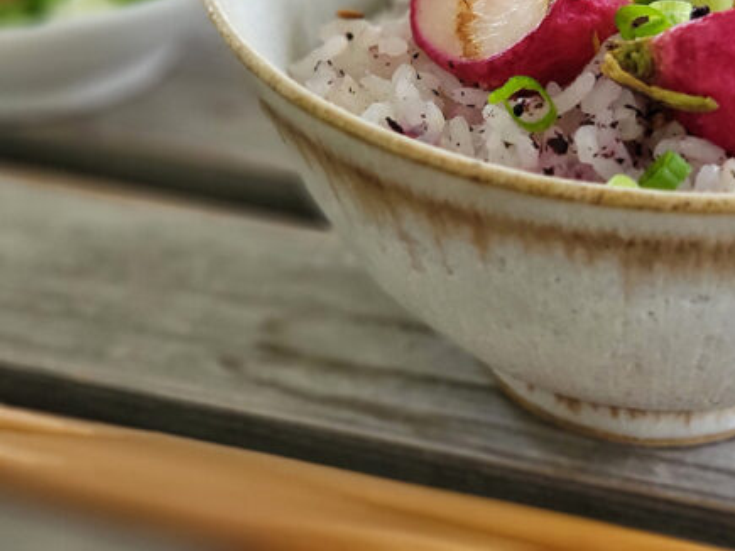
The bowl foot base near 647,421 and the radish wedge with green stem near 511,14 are 2.7 inches apart.
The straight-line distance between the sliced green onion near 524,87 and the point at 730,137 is 1.3 inches.
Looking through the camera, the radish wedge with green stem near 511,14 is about 11.5 inches away.
